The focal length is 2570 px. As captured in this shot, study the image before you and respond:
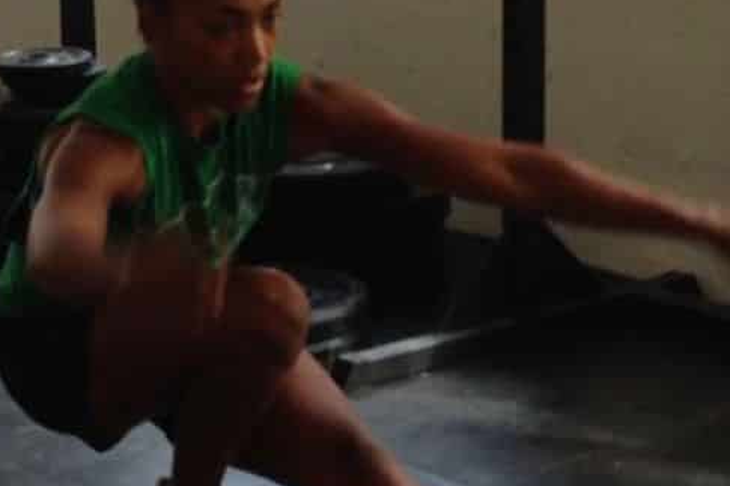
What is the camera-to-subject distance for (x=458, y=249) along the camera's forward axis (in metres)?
4.86

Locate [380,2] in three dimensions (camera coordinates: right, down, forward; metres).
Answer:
(0.03, -0.48, 5.08)

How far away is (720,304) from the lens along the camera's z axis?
14.4ft

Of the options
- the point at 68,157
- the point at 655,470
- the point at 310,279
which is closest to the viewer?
the point at 68,157

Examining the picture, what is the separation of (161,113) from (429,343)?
1.81 meters

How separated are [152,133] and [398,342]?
6.08 feet

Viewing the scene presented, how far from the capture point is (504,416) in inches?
153

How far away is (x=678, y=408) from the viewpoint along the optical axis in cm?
392

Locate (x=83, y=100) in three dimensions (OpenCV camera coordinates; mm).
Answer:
(-261, -133, 2387)

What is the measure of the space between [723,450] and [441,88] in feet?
4.69

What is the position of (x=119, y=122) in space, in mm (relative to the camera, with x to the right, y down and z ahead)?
(-221, -108, 2316)

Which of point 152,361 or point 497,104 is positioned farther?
point 497,104

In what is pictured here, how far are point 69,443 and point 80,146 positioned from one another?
1.56 meters

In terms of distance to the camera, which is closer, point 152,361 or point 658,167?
point 152,361

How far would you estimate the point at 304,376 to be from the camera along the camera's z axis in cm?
247

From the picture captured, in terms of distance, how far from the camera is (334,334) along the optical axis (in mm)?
4190

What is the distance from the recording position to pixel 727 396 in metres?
3.98

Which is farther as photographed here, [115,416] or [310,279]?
[310,279]

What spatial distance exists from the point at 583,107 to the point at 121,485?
1417mm

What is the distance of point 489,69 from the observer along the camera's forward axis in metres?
4.85

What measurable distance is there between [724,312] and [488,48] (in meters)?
0.83

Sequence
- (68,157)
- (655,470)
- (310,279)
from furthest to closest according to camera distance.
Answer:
(310,279), (655,470), (68,157)

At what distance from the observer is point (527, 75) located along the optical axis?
4.17 metres
